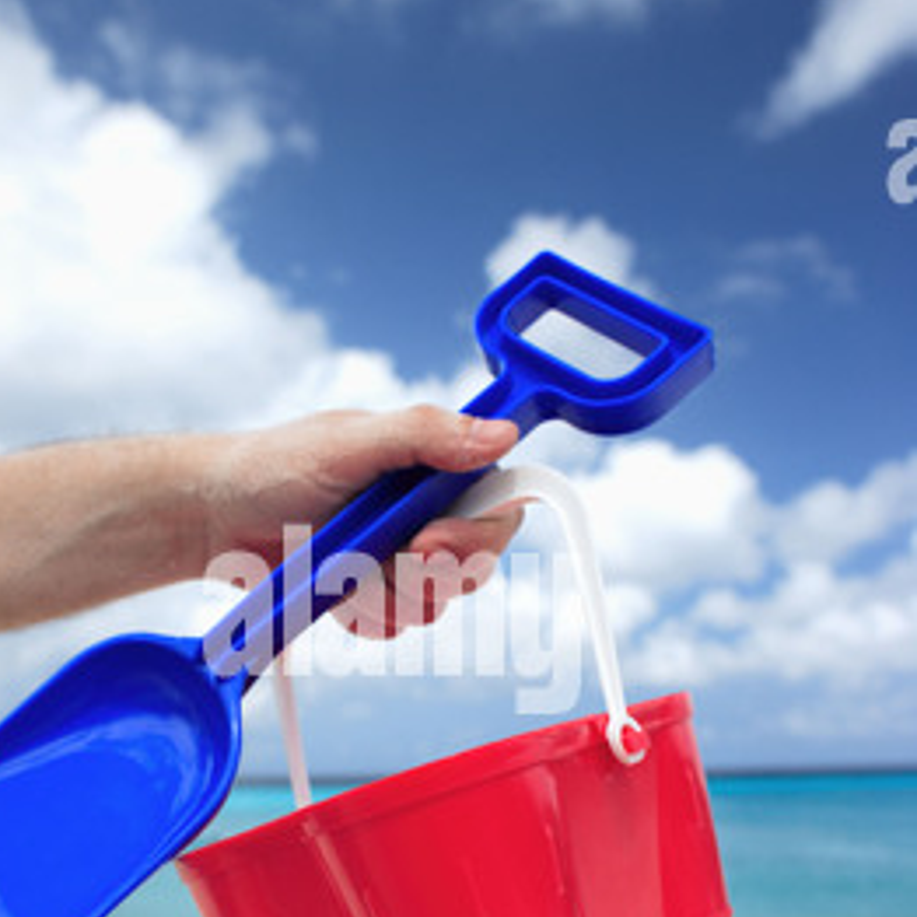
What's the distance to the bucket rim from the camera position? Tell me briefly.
Depth: 56.1cm.
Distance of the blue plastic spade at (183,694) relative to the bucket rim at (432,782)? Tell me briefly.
~12.3cm
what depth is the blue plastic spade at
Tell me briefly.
64.2cm, roughly.
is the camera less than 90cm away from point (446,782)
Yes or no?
yes
